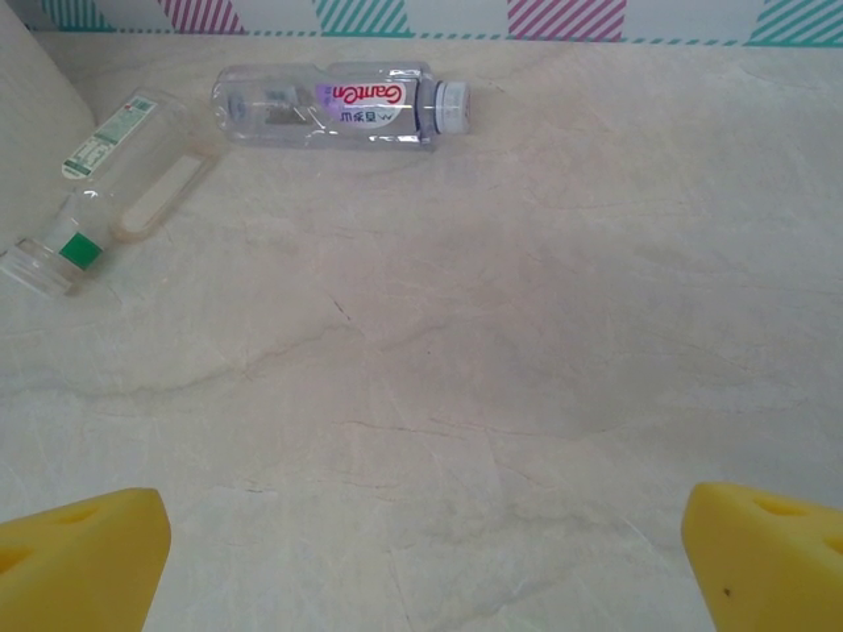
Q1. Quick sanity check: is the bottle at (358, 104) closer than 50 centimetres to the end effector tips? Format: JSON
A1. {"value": true}

